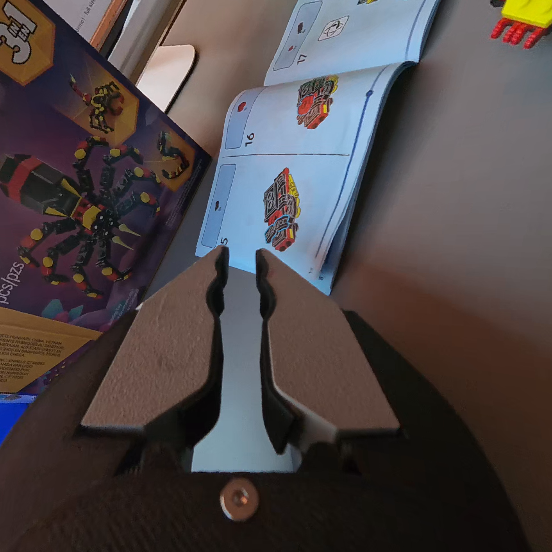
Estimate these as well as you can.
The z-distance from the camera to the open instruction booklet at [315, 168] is 0.16 m.
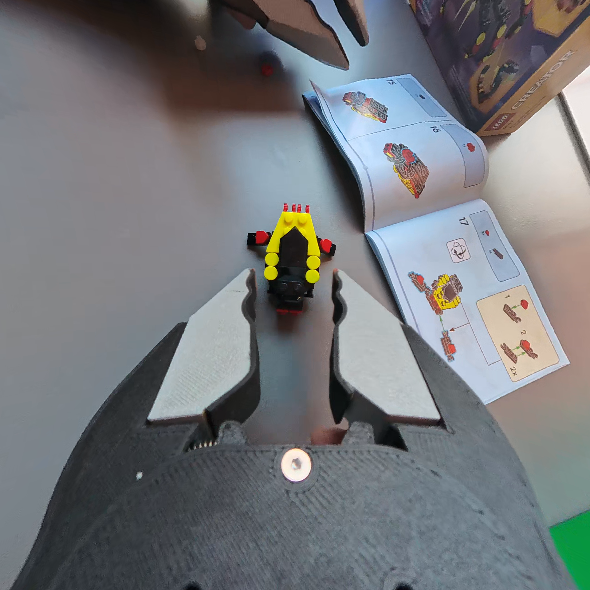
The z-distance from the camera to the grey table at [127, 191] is 0.16 m.
